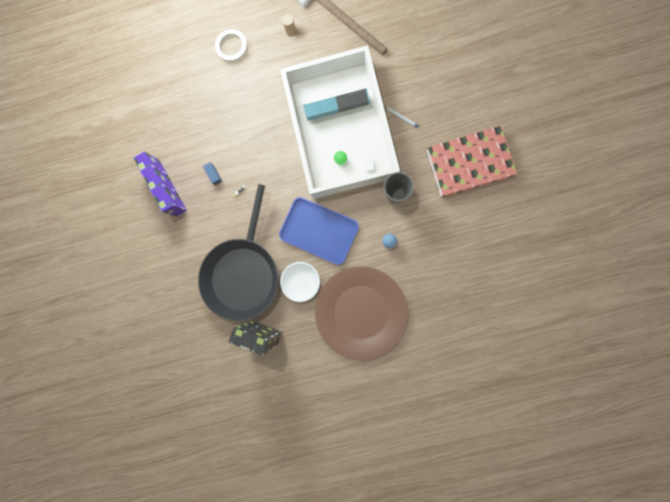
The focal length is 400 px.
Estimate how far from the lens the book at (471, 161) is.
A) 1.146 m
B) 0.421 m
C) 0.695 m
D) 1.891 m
A
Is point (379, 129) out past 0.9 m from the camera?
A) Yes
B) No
A
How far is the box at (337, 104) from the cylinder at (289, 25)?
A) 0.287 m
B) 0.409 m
A
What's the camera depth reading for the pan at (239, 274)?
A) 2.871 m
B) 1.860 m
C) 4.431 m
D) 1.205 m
D
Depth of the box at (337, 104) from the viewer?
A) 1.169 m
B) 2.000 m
A
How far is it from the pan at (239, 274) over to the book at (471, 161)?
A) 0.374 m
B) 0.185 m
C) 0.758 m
C
